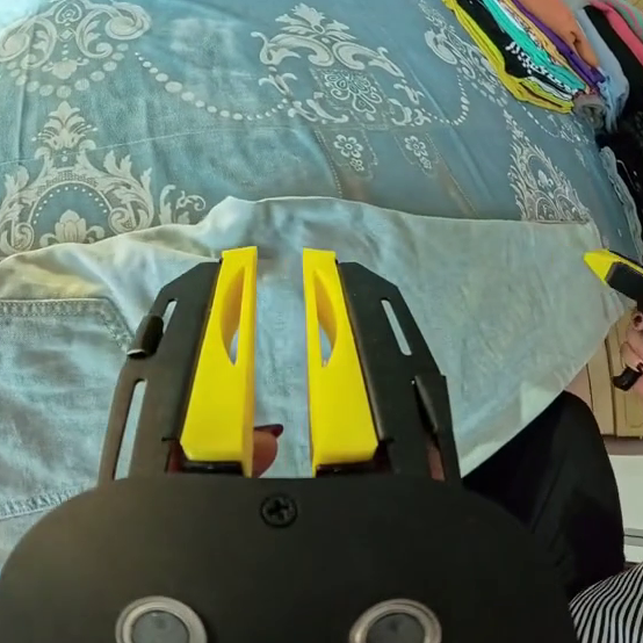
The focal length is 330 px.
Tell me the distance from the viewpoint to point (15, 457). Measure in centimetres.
Close to 20.3 centimetres.
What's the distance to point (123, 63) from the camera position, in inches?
Maybe 11.6 inches.
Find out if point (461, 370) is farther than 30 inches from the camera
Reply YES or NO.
NO
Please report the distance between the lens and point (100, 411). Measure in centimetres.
It's about 25.0 centimetres away.
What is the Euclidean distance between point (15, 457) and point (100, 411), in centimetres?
Around 10.2 centimetres.
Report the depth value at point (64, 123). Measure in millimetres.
Close to 263 millimetres.
